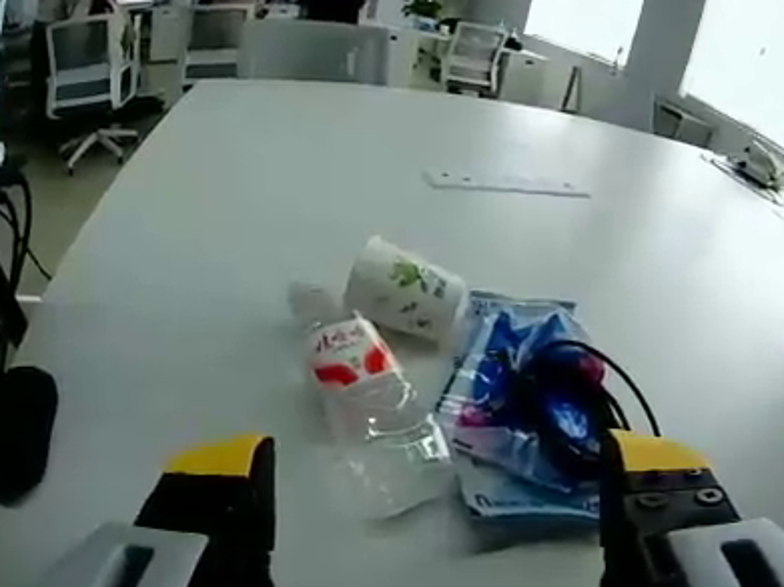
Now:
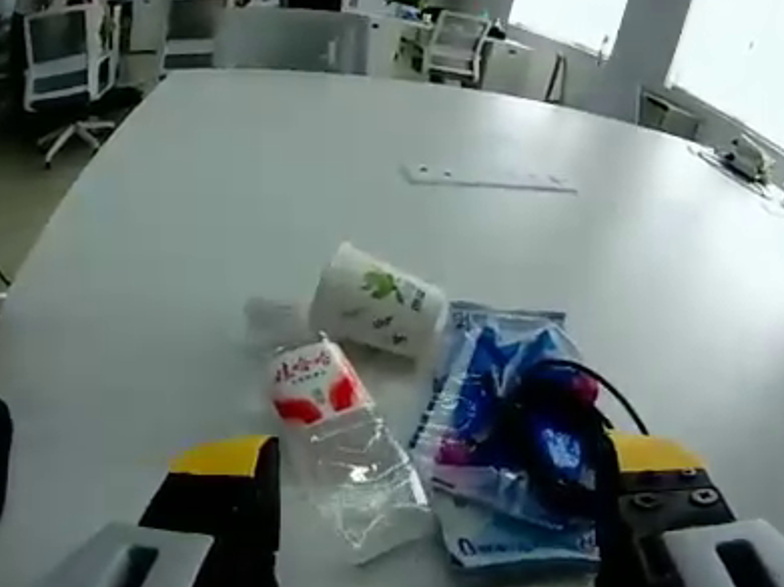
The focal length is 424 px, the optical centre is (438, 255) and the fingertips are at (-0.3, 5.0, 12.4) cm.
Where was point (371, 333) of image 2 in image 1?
[398, 318]
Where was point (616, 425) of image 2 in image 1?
[622, 406]
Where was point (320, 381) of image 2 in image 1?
[356, 350]
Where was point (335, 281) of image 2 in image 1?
[365, 274]
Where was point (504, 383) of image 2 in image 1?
[518, 360]
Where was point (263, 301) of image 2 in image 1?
[301, 284]
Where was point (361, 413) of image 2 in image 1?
[391, 377]
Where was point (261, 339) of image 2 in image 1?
[300, 317]
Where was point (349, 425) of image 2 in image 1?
[381, 387]
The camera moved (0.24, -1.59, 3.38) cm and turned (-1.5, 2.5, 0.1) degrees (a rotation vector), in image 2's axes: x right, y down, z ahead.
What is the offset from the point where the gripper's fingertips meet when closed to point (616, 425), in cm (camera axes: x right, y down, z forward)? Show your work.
Match in image 1: (622, 406)
Lens distortion: too large to triangulate
Estimated depth ≈ 28.6 cm
Right of the camera ≈ 13.7 cm
Down from the camera ≈ 13.1 cm
From the fingertips = (right, down, depth) - fingertips = (13.7, 13.1, 28.6) - (-0.3, 5.0, 12.4) = (14.0, 8.1, 16.2) cm
Between the fingers? no
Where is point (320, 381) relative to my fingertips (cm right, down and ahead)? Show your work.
Match in image 1: (356, 350)
Lens distortion: too large to triangulate
Estimated depth ≈ 20.5 cm
Right of the camera ≈ -6.0 cm
Down from the camera ≈ 6.5 cm
From the fingertips = (right, down, depth) - fingertips = (-6.0, 6.5, 20.5) - (-0.3, 5.0, 12.4) = (-5.7, 1.5, 8.1) cm
Between the fingers? no
